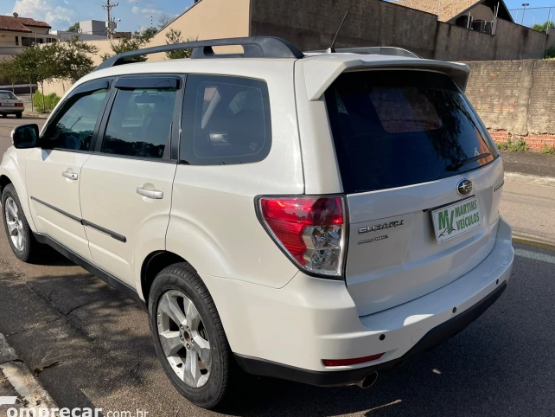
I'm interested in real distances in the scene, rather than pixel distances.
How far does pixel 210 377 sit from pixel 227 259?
70cm

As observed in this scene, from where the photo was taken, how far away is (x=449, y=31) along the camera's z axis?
30843mm

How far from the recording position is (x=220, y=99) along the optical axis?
2.70 metres

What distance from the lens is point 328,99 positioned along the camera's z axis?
232 cm

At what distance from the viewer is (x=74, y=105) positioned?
4.01m

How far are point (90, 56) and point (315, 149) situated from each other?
37567 millimetres

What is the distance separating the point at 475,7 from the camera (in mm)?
37659

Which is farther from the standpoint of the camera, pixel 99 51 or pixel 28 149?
pixel 99 51

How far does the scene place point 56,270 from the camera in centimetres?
486

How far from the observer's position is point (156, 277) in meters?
2.93

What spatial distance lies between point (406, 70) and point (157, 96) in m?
1.49

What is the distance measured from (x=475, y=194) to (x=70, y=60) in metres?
34.2

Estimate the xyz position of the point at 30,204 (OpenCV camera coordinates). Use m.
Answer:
(-2.20, -0.03, 4.47)

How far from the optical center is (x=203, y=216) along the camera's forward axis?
251 centimetres

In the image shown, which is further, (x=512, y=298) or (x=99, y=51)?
(x=99, y=51)

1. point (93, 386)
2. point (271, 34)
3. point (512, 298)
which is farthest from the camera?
point (271, 34)

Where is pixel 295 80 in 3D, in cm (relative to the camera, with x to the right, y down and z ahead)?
(8, -59, 234)

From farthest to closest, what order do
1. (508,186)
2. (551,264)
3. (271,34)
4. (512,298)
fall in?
(271,34), (508,186), (551,264), (512,298)

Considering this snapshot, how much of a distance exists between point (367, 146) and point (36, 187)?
123 inches

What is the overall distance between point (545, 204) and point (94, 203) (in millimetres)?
7443

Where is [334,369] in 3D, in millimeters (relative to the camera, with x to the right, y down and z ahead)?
(250, 713, 2233)

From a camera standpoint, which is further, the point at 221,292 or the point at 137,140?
the point at 137,140

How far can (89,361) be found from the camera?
335 centimetres
